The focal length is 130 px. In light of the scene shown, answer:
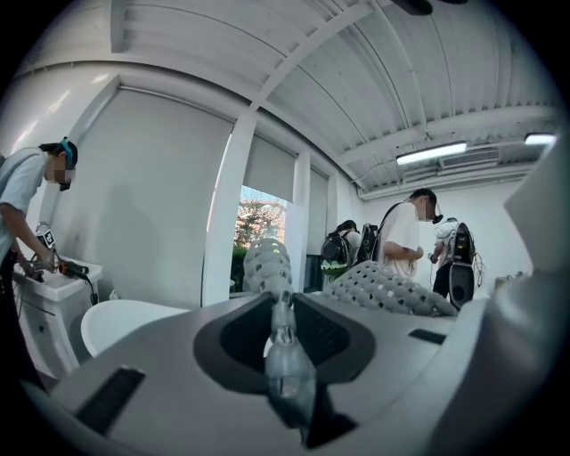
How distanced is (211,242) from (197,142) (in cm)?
98.2

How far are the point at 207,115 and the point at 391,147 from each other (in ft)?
7.943

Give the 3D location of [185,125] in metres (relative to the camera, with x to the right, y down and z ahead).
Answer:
(-0.965, -1.002, 0.962)

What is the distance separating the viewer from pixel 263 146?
1.526 metres

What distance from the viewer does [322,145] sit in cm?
176.3

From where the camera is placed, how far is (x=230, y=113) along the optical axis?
1187 mm

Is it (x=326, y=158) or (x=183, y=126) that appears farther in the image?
(x=326, y=158)

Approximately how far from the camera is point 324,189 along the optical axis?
2267 mm

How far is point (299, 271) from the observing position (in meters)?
1.519

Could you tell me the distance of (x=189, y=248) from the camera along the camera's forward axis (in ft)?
3.285

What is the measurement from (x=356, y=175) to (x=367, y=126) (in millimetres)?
1109

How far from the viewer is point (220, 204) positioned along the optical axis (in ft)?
3.505

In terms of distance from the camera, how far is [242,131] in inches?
47.82

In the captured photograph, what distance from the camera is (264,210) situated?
1515 mm

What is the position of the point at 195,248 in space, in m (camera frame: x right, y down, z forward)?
(-0.759, 0.198, 1.034)

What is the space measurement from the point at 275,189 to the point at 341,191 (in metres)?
1.369

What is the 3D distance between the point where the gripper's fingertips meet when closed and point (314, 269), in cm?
217.1

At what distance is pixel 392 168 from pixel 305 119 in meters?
2.025

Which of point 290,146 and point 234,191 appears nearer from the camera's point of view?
point 234,191

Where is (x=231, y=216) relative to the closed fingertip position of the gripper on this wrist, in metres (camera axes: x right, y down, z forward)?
(-0.459, -0.134, 1.007)

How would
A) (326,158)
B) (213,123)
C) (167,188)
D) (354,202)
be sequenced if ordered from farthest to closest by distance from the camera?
1. (354,202)
2. (326,158)
3. (213,123)
4. (167,188)

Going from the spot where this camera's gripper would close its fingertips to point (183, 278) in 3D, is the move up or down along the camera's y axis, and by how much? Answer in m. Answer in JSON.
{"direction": "down", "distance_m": 0.390}

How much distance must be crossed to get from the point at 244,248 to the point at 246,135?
119.2cm

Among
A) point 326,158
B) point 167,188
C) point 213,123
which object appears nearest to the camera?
point 167,188

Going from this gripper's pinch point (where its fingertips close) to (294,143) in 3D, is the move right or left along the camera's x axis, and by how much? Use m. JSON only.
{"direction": "right", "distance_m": 0.144}

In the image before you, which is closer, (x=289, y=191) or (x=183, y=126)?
(x=183, y=126)

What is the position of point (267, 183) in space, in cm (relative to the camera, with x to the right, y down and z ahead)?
(-18.4, -50.0, 153.7)
